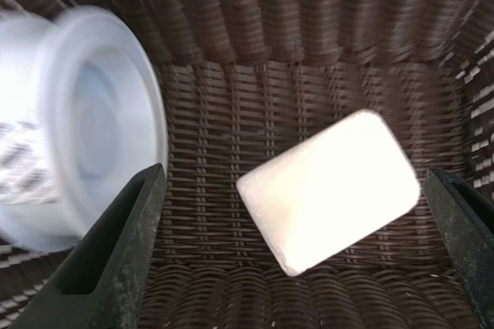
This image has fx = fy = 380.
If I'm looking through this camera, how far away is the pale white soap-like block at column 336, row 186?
Seen from the camera, the pale white soap-like block at column 336, row 186 lies at a depth of 7.7 in.
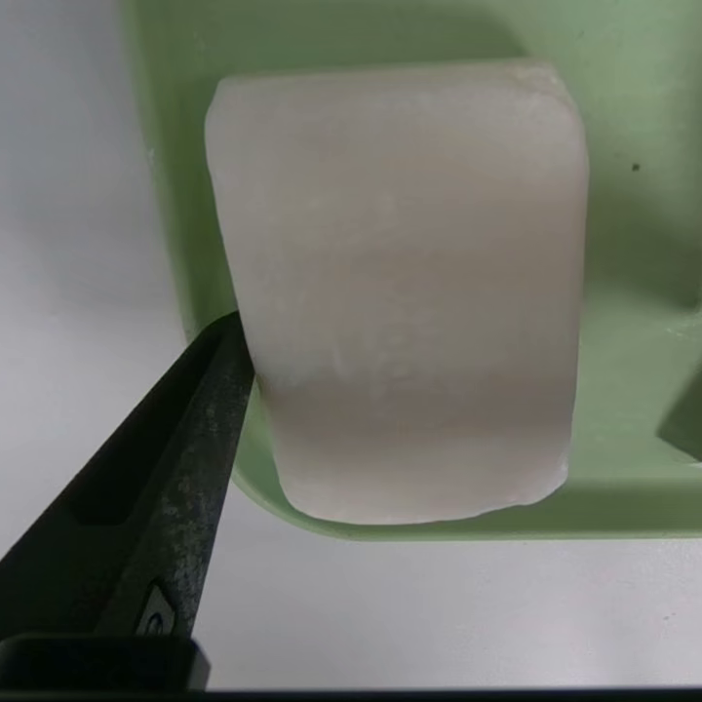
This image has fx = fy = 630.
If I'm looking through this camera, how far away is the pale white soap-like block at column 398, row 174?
Seen from the camera, the pale white soap-like block at column 398, row 174 lies at a depth of 3.8 in.
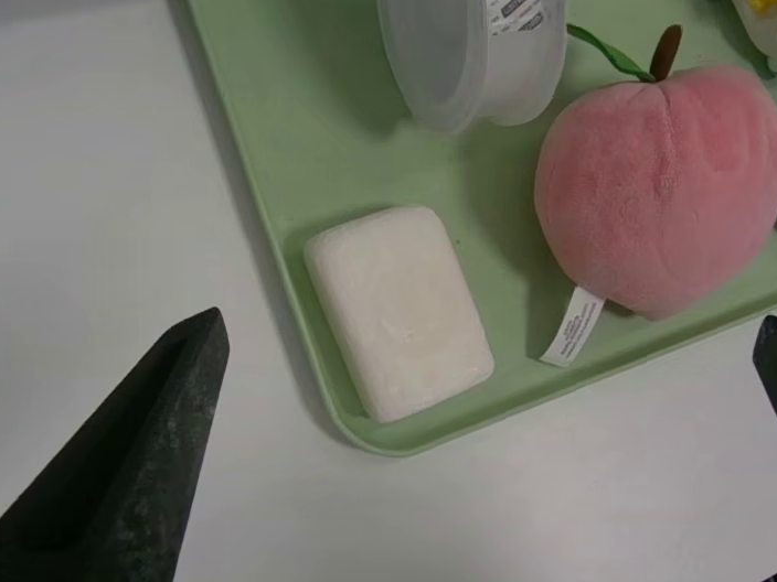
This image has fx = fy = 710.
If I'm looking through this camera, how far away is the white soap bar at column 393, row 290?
Seen from the camera, the white soap bar at column 393, row 290 lies at a depth of 12.0 in.
